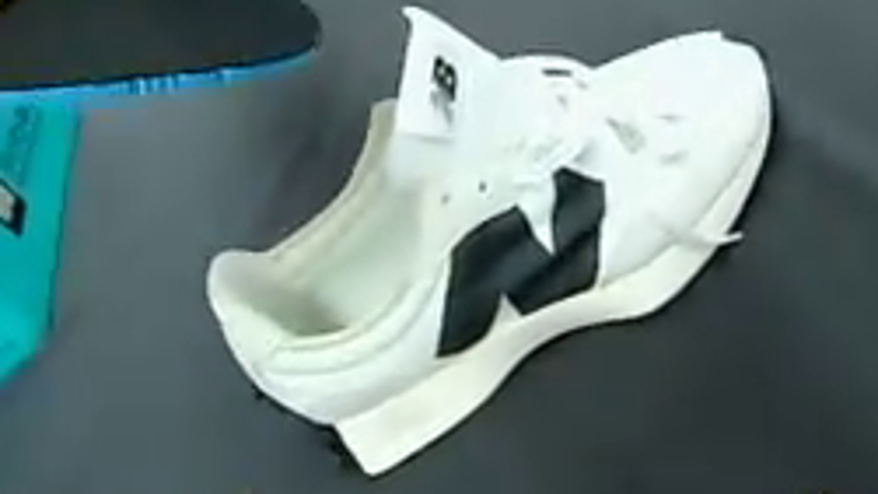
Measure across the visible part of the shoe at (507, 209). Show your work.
Physical size ≈ 22.7 cm
Endpoints: (335, 431), (625, 57)
Size in pixels = √((625 − 335)² + (431 − 57)²) = 473 px
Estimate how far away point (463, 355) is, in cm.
32.6
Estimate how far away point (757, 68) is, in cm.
34.7
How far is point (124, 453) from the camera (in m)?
0.416
